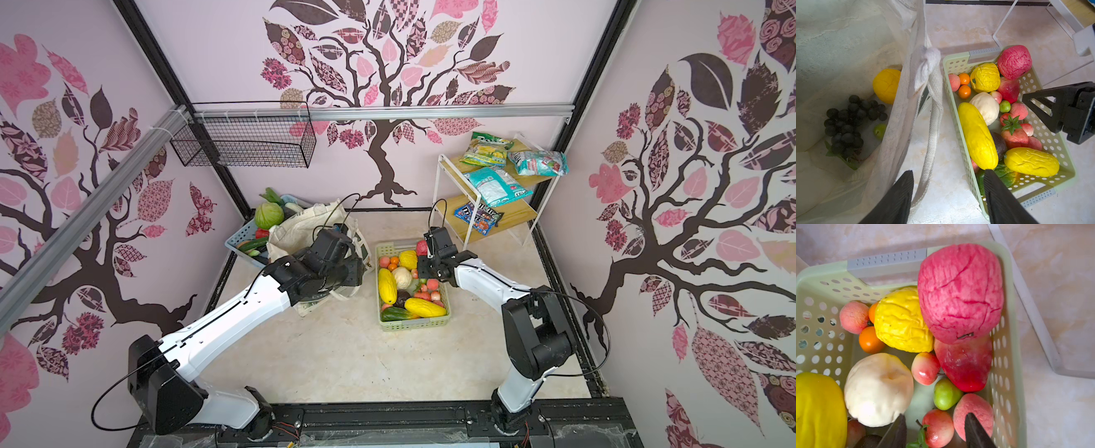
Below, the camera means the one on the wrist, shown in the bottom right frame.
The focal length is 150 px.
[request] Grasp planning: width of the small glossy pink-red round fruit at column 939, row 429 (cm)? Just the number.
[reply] 2.8
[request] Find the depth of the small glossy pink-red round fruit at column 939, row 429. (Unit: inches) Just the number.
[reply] 5.9
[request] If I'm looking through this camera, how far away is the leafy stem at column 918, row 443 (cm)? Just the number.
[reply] 14.4
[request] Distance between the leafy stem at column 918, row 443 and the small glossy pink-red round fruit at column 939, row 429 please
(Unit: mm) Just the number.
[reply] 23
